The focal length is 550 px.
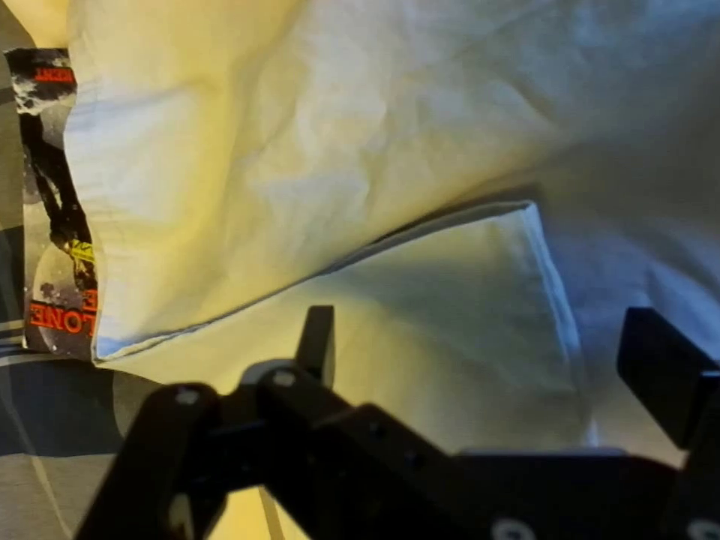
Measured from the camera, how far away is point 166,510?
3.21 inches

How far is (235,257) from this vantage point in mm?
223

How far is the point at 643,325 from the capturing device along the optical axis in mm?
146

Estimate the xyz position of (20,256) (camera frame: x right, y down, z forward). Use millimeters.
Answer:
(-222, -9, 366)

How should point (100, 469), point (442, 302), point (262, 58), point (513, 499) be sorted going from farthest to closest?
point (100, 469) → point (262, 58) → point (442, 302) → point (513, 499)

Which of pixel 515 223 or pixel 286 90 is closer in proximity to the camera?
pixel 515 223

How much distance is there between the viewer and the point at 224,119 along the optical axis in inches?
10.62

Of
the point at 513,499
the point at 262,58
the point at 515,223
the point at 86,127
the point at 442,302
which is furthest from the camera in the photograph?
the point at 86,127

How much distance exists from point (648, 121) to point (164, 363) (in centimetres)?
22.9

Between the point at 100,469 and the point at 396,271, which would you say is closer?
the point at 396,271

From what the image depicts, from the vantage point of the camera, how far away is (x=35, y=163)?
0.318 m

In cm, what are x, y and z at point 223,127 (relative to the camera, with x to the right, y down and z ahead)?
(-6.7, -7.0, 27.1)

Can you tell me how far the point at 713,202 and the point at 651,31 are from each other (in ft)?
0.170

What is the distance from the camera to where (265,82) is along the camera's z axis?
0.700ft

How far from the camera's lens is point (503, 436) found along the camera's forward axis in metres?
0.189

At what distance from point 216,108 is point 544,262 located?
0.178 m

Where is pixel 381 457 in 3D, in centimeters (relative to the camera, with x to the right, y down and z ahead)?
(0.3, 2.9, 8.5)

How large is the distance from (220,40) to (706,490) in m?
0.252

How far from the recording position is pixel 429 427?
0.665ft

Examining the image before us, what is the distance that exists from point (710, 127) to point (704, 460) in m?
0.108

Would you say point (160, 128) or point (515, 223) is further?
point (160, 128)

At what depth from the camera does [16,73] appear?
1.007 feet

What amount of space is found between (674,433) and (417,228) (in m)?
0.094
